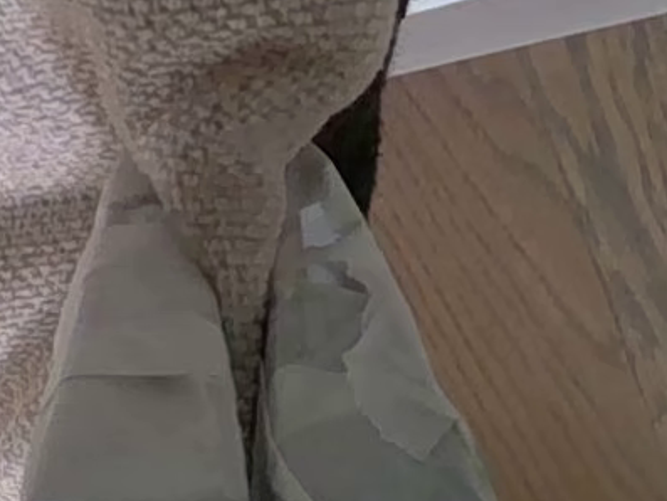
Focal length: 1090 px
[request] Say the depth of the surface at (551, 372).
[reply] ~14.0 inches
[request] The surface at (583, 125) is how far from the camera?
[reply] ~12.1 inches
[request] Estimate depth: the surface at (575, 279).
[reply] ~13.2 inches
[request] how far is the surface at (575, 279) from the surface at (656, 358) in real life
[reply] ~1.3 inches
